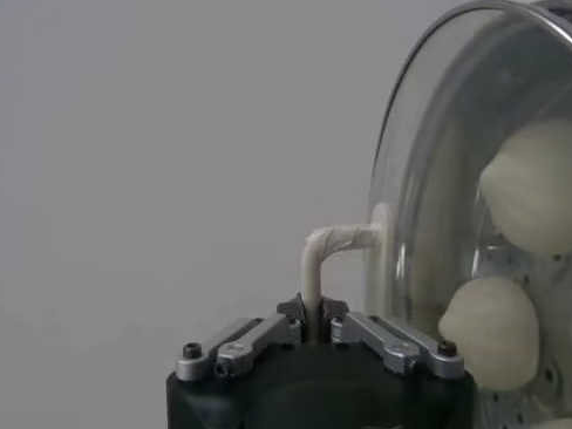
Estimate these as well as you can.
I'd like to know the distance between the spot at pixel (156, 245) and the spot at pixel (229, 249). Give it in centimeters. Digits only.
9.4
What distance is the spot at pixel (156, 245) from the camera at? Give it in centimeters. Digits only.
49.8
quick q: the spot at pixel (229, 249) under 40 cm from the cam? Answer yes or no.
no
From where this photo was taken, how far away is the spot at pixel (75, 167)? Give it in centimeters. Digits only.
50.3
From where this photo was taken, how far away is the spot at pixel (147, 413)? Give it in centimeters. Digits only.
48.8
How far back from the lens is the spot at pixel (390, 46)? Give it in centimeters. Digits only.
51.8
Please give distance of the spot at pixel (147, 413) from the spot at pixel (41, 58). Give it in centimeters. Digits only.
48.4
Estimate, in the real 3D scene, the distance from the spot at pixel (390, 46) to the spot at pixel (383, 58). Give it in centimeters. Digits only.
1.9
